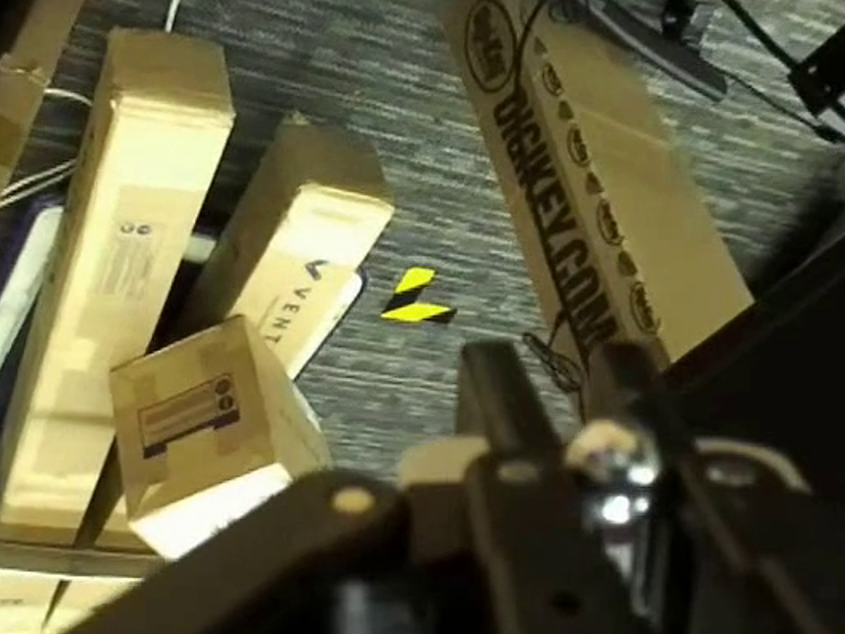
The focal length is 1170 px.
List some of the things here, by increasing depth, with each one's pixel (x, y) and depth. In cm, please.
- small cardboard box: [317, 200], 164.9 cm
- small cardboard box: [210, 426], 166.7 cm

